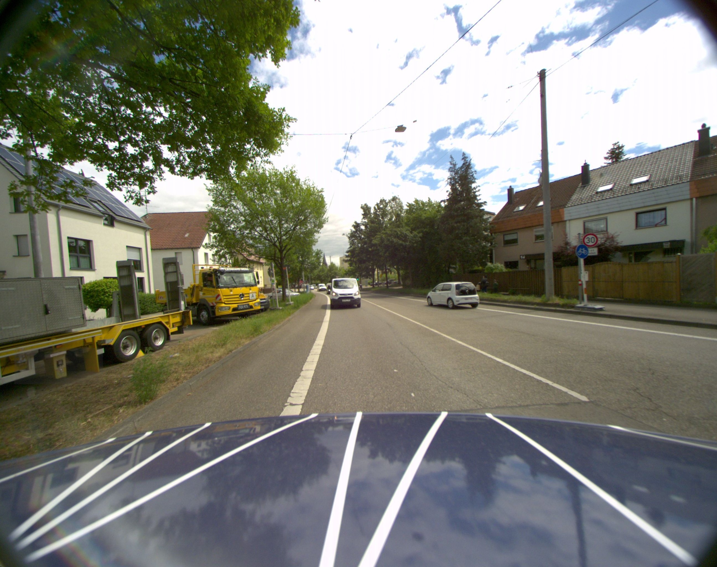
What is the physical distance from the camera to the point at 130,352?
6265mm

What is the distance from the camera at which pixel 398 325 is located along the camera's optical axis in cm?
973

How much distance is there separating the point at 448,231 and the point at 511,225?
5.71m

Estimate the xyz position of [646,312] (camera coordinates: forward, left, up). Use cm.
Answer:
(964, -1097, -98)

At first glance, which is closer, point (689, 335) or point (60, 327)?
point (60, 327)

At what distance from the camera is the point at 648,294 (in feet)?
34.7

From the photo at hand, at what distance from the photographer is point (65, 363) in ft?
16.5

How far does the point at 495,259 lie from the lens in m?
25.6

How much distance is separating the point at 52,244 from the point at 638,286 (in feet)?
108

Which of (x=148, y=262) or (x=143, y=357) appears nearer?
(x=143, y=357)

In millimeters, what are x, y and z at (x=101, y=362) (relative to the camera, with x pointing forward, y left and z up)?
(6540, 6714, -1975)

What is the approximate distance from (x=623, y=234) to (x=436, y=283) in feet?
53.2

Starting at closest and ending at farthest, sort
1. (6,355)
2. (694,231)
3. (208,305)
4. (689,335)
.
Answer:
(6,355) < (689,335) < (208,305) < (694,231)

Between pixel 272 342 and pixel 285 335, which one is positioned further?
pixel 285 335

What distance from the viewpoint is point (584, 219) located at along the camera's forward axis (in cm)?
1975

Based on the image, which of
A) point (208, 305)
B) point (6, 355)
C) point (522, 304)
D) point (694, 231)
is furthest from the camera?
point (694, 231)

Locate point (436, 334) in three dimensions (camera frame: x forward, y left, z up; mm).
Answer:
(7956, -2430, -1506)

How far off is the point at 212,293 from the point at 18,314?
24.1ft

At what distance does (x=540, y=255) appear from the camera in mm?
21287

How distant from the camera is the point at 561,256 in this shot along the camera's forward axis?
19.3 metres

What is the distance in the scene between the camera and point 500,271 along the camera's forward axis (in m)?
20.4

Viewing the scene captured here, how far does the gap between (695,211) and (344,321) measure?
74.1ft

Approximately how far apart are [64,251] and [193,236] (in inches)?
682
